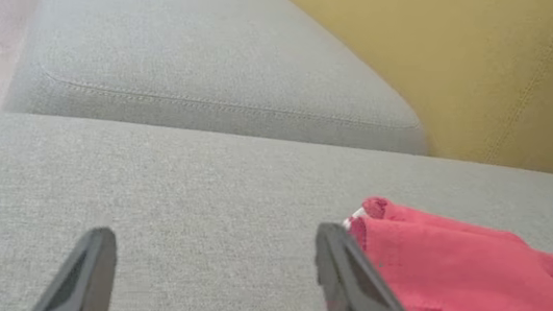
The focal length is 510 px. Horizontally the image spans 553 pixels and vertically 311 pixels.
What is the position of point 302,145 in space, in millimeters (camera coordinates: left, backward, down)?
(-23, -473, -8)

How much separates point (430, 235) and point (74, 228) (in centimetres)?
18.6

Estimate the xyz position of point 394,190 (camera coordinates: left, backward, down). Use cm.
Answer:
(-9.2, -41.7, 2.8)

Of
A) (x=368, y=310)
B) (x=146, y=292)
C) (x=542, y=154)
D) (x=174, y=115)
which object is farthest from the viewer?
(x=542, y=154)

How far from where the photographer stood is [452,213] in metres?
0.401

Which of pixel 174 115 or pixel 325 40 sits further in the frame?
pixel 325 40

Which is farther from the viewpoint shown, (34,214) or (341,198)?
(341,198)

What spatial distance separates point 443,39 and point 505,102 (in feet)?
0.521

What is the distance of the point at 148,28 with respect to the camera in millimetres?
685

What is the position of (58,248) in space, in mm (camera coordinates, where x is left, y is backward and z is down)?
(113, -250, 48)

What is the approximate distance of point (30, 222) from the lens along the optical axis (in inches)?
10.35

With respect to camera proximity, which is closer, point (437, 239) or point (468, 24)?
point (437, 239)

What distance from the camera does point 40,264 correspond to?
0.780 ft

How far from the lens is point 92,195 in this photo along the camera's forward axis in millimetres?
299

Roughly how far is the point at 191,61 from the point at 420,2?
16.89 inches

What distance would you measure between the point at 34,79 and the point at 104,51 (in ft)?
0.296

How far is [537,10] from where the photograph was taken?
67.1 cm

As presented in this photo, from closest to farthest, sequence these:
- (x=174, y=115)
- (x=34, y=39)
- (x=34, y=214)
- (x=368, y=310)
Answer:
(x=368, y=310)
(x=34, y=214)
(x=174, y=115)
(x=34, y=39)

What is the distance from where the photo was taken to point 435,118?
2.630 ft

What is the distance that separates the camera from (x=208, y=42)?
69.9cm

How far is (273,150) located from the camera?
44.3cm

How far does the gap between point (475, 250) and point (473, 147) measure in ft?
1.714

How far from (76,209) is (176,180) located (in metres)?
0.079
